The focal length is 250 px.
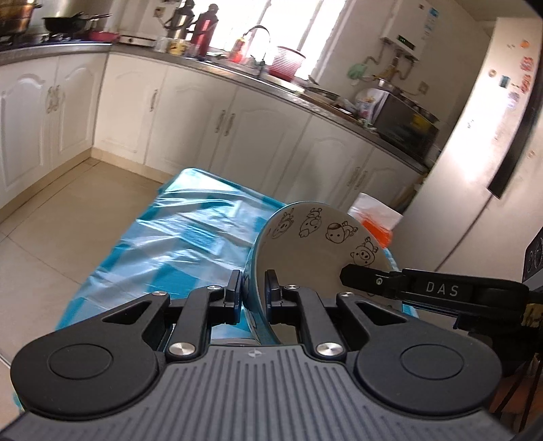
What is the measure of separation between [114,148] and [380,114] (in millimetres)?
1566

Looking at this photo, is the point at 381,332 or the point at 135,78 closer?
the point at 381,332

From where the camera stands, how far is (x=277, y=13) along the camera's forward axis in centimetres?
136.2

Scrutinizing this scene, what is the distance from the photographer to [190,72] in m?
1.08

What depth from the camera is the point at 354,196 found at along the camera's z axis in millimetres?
1397

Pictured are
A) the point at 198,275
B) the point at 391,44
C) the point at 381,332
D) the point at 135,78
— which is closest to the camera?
the point at 381,332

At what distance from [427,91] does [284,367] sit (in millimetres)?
2048

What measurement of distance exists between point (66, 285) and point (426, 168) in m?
1.86

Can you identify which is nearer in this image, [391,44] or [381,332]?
[381,332]

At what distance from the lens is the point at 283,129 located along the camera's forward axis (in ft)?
4.01

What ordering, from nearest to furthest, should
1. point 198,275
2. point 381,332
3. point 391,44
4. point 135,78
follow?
1. point 381,332
2. point 198,275
3. point 135,78
4. point 391,44

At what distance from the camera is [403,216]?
1.03 metres

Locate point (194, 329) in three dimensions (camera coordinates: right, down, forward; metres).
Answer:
(-0.019, 0.034, 0.069)

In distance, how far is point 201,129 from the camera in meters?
1.24

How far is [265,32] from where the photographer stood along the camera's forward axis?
1.31 m

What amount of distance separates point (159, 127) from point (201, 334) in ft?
4.51

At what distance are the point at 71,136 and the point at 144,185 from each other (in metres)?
0.52

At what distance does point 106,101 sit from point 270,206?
4.047ft

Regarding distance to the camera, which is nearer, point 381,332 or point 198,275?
point 381,332

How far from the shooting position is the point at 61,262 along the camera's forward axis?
0.75 meters

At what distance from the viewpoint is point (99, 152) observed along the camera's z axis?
132.3 cm

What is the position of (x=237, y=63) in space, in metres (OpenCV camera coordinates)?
(-0.140, -0.984, 1.447)

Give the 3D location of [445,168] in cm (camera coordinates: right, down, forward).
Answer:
(76.3, -19.3, 82.4)
